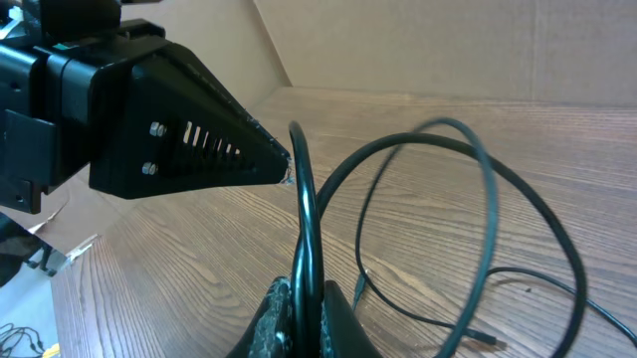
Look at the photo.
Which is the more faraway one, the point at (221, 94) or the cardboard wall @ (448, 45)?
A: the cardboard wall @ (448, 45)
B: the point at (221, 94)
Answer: A: the cardboard wall @ (448, 45)
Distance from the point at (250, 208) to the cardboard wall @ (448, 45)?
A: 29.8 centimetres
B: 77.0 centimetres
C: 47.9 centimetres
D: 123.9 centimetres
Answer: C: 47.9 centimetres
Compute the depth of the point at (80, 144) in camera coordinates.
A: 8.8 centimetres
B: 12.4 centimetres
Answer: B: 12.4 centimetres
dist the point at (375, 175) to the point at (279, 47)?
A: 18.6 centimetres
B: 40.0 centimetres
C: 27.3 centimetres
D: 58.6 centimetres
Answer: D: 58.6 centimetres
